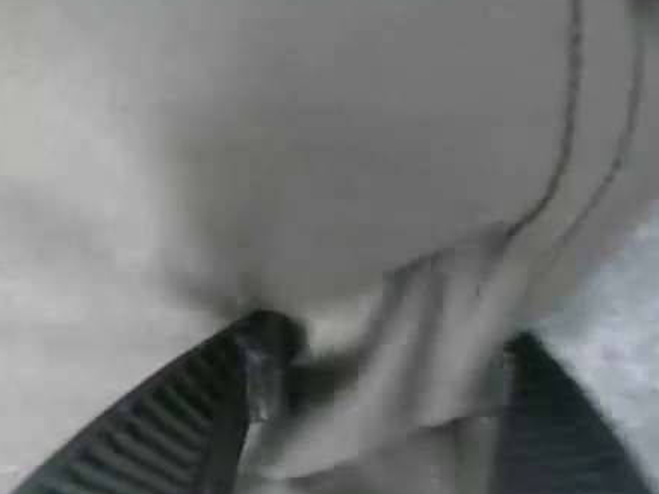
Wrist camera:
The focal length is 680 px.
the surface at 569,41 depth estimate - 85mm
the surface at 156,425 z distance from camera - 98mm
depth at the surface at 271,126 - 94mm
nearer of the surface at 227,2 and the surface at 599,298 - the surface at 227,2
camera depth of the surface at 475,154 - 95mm
